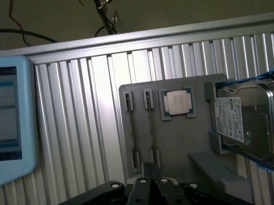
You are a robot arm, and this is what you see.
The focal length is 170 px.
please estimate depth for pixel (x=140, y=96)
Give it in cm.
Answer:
About 32.0 centimeters
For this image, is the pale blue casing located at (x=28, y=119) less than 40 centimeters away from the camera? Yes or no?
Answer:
Yes
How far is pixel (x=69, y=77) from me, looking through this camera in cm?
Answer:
About 33.2 centimeters
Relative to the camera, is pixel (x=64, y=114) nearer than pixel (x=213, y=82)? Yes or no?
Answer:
No
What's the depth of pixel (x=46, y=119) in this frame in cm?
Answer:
About 32.9 centimeters
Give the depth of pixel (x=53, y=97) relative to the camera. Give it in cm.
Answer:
About 33.2 centimeters
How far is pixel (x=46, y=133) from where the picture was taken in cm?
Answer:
About 32.9 centimeters
